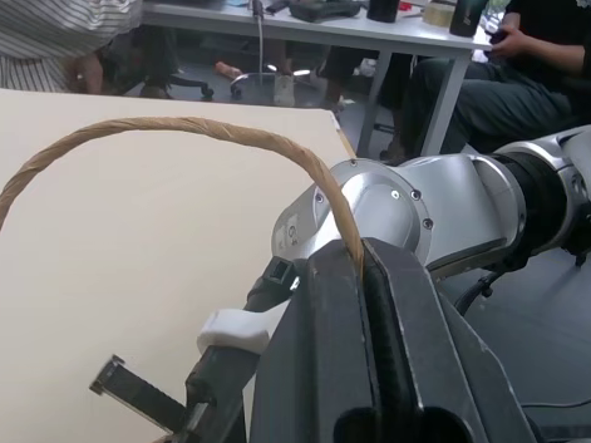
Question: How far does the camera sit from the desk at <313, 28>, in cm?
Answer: Close to 99.8 centimeters.

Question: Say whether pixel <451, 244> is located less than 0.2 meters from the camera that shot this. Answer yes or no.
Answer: No

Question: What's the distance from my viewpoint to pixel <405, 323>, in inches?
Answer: Somewhere near 2.6 inches.

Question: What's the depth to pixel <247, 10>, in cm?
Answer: Around 99.9 centimeters.

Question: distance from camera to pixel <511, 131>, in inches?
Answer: 50.4 inches, roughly.

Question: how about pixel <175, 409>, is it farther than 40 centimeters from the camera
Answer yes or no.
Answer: No

